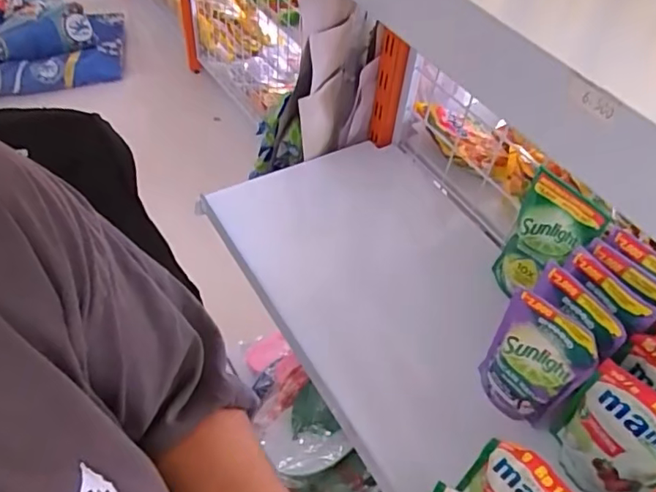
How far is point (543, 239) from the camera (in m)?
0.570
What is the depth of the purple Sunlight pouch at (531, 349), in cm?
49.7
